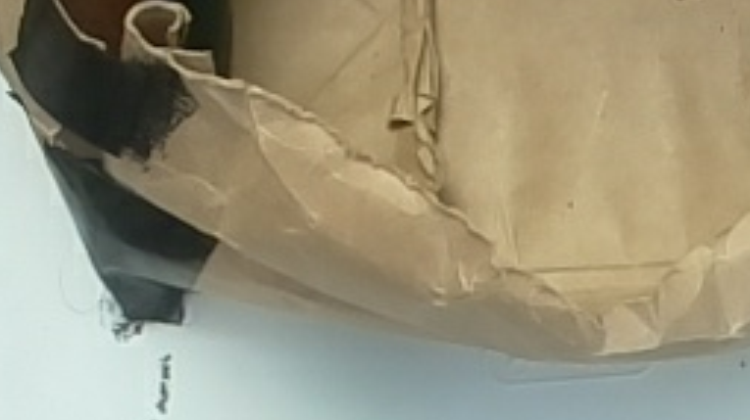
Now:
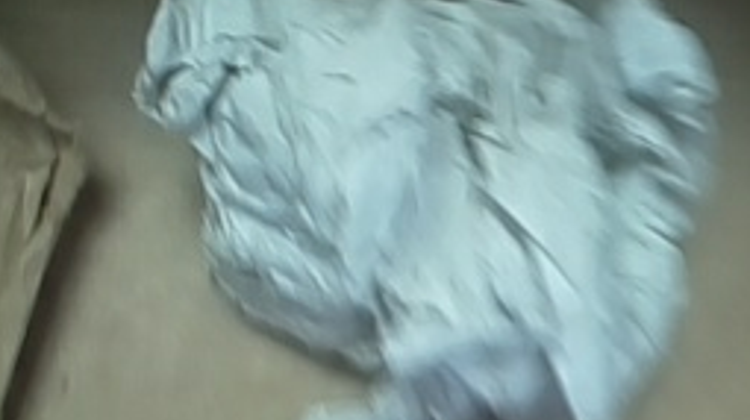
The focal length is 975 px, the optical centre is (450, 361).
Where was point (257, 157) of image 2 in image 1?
out of view
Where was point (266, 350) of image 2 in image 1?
out of view
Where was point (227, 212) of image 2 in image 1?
out of view
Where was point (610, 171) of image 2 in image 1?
out of view
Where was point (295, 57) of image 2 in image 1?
out of view
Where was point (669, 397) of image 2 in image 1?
out of view
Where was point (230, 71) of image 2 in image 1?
out of view
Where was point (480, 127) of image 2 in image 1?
out of view
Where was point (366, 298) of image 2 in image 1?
out of view
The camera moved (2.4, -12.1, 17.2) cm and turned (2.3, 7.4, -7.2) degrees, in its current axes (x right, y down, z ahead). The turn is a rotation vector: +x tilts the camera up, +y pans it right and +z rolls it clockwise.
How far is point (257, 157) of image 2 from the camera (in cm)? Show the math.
In image 1: out of view, so can't triangulate
Depth by eye ≈ 9.7 cm
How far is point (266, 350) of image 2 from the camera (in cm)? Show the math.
In image 1: out of view, so can't triangulate
Depth by eye ≈ 12.6 cm
